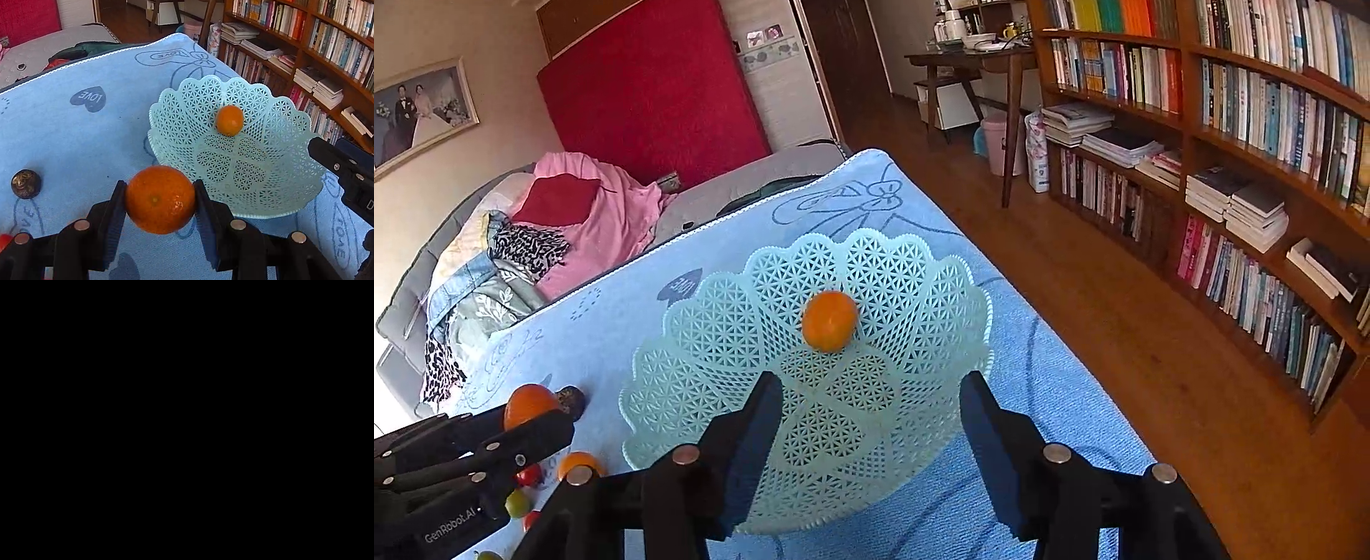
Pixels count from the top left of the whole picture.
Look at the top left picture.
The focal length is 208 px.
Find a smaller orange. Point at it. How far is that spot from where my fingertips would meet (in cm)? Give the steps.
Where the fingertips would meet: pixel (159, 186), depth ≈ 13.1 cm
Smaller orange: pixel (229, 120), depth ≈ 26.5 cm
Forward = object depth − fingertip depth = 26.5 − 13.1 = 13.4 cm
Right of the fingertips ≈ 9.3 cm
Down from the fingertips ≈ -5.2 cm
Total distance = √(forward² + right² + down²) = √(13.4² + 9.3² + (-5.2)²) = 17.1 cm
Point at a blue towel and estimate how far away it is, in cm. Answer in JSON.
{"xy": [61, 129], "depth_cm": 29.1}
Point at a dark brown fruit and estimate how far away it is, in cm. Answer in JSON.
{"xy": [25, 184], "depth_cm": 20.5}
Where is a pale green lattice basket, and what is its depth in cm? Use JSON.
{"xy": [280, 190], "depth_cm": 20.1}
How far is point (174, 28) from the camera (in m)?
2.687
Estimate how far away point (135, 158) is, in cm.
25.7
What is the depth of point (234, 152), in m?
0.255
